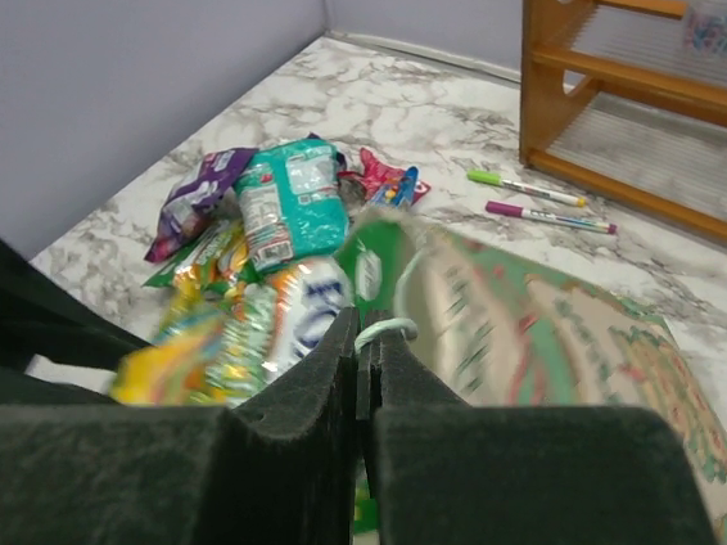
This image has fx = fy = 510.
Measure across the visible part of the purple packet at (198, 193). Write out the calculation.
Actual size ≈ 16.3 cm
Opposite edges: (154, 261), (226, 151)
Size in pixels = sqrt((226 - 154)^2 + (261 - 151)^2) = 131 px
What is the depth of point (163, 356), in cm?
21.1
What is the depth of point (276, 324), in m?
0.212
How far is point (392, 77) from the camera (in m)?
0.794
